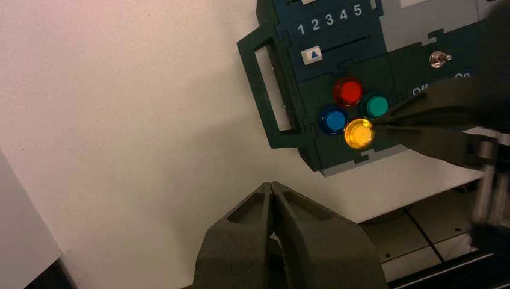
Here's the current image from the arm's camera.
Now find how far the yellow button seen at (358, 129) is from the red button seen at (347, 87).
1.8 in

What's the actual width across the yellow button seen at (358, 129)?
1.2 in

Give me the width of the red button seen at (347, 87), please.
1.1 in

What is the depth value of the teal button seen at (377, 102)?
10.7 in

